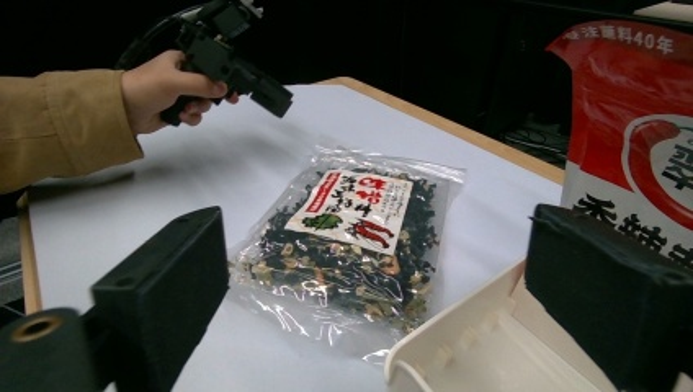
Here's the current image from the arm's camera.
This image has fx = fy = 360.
The spot at pixel (585,307) or the spot at pixel (630,169), which one's closer?
Comparing the spot at pixel (630,169) with the spot at pixel (585,307), the nearer to the camera is the spot at pixel (585,307).
How far does the spot at pixel (126,309) lie from the point of view of this shot?
The spot at pixel (126,309) is at a depth of 2.3 inches.
Taking the spot at pixel (214,87) as the closer one, how much farther is the spot at pixel (489,95)?
How much farther the spot at pixel (489,95) is than the spot at pixel (214,87) from the camera: 49.6 inches.
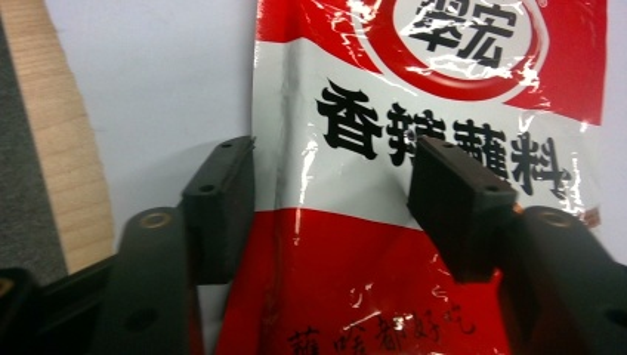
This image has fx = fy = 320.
The spot at pixel (226,173) or the spot at pixel (119,170), which one's closer?
Comparing the spot at pixel (119,170) with the spot at pixel (226,173), the nearer to the camera is the spot at pixel (226,173).
How far does the spot at pixel (123,36) lie from the point of view of this shot?
The spot at pixel (123,36) is at a depth of 4.1 inches.
